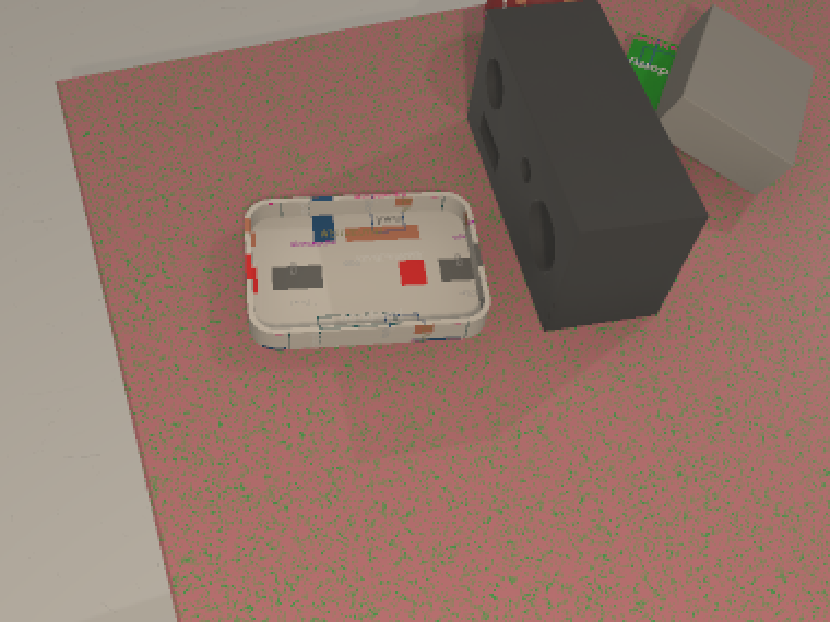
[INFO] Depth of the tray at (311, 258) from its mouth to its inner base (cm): 1.4
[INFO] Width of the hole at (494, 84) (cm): 3.2
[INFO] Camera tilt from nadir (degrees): 34
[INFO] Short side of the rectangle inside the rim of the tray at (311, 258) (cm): 8.9
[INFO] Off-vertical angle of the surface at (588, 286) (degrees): 0
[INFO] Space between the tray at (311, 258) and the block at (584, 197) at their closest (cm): 2.3
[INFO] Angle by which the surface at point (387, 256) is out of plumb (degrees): 90
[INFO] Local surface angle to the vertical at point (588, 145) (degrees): 90
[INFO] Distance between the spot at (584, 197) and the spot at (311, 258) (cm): 16.6
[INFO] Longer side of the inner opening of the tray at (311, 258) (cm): 12.9
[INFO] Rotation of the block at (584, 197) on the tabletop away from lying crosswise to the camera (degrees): 77
